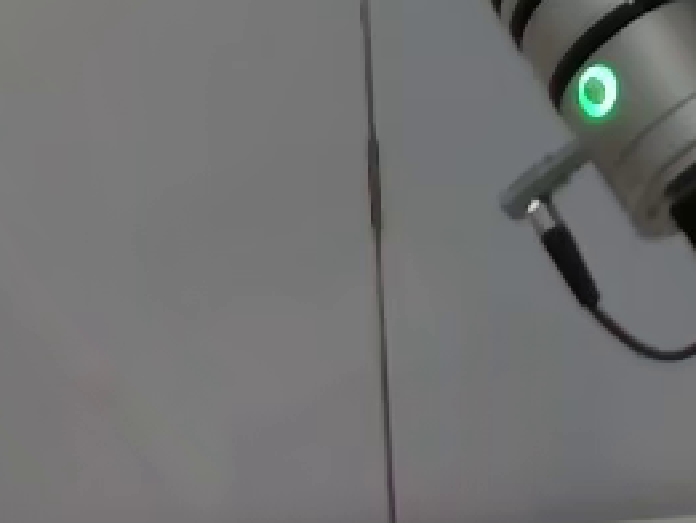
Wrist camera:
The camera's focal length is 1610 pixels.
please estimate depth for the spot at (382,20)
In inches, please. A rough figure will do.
30 inches
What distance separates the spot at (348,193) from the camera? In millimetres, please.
783 millimetres
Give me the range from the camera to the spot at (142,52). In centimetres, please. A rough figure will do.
76 centimetres
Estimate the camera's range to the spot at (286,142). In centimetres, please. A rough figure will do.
78 centimetres
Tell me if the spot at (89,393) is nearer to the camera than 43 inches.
yes
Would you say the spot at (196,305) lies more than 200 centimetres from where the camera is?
no
